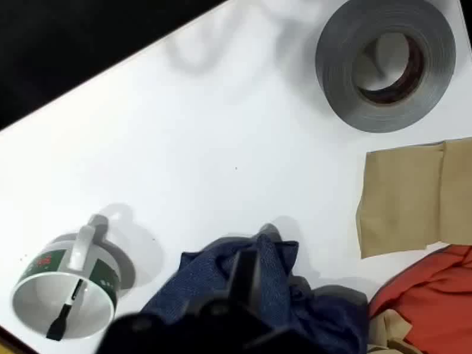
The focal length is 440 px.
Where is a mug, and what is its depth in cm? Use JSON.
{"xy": [73, 261], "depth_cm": 52.5}
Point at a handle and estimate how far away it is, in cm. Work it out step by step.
Pixel: (87, 231)
Endpoints: (73, 270), (89, 225)
Size in the image = √((89 - 73)² + (270 - 225)²) = 48 px
True size ≈ 6.2 cm
Distance = focal length · true size / size in the image = 440 · 6.2 / 48 = 56.8 cm
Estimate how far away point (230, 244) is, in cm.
61.7
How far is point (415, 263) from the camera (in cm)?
71.5
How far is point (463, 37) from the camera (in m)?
0.522
